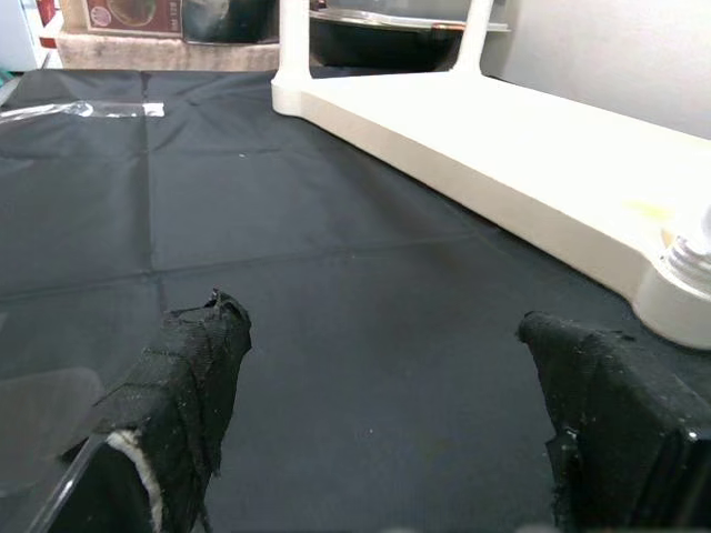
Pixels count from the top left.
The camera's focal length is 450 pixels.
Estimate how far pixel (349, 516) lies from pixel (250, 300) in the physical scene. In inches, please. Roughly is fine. Around 5 inches.
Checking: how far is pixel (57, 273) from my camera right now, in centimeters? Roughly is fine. About 26 centimeters.
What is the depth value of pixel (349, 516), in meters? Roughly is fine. Maybe 0.15 meters.
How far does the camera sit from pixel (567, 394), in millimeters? It's about 85 millimeters away.
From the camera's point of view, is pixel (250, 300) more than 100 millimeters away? yep
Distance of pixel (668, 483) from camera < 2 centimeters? nope
